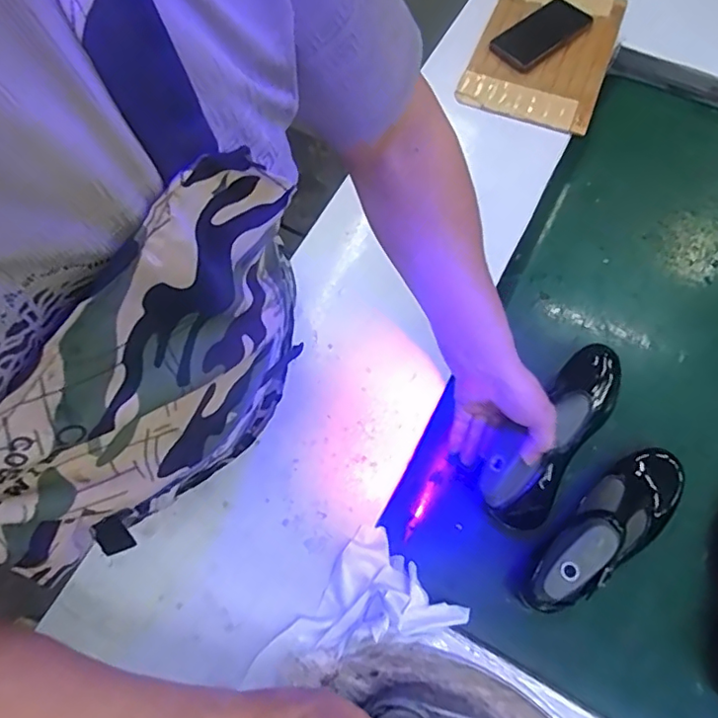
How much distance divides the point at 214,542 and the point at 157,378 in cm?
37.3

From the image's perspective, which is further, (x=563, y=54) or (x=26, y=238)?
(x=563, y=54)

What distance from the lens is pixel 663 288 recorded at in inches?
29.45

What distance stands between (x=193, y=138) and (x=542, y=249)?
65.0cm

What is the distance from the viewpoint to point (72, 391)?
247mm

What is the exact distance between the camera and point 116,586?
1.971ft

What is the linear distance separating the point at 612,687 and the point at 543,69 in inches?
31.50

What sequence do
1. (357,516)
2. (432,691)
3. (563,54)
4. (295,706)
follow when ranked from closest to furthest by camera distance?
(295,706)
(432,691)
(357,516)
(563,54)

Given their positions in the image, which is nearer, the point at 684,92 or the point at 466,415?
the point at 466,415

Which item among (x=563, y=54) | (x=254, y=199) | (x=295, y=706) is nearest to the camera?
(x=254, y=199)

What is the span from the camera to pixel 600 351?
65.1cm

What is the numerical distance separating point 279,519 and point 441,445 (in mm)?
197

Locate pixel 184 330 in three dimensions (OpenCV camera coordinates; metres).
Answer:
(-0.087, -0.015, 0.290)

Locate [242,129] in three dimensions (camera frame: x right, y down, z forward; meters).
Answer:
(-0.052, -0.103, 0.250)

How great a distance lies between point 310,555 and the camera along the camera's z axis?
0.59 m

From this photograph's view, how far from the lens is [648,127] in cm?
86.1

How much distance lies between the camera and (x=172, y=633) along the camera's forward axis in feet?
1.91

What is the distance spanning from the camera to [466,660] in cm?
54.8

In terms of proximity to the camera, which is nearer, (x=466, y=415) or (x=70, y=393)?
(x=70, y=393)

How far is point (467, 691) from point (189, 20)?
1.840 ft

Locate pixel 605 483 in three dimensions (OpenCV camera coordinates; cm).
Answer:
(26.7, 13.2, 61.6)

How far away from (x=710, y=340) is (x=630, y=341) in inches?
3.94

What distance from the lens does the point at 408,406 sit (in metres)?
0.65
